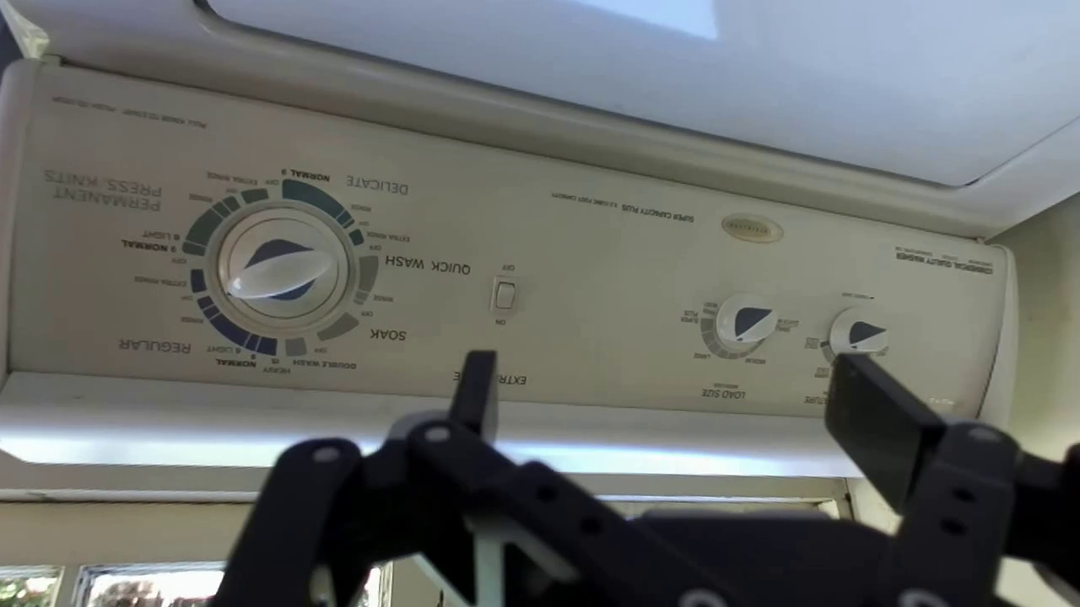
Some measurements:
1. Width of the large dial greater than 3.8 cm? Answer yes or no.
Yes.
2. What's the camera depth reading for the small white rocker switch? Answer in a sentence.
Looking through the camera, the small white rocker switch is about 36.5 cm away.
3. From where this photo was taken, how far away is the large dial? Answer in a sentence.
Looking through the camera, the large dial is about 29.9 cm away.
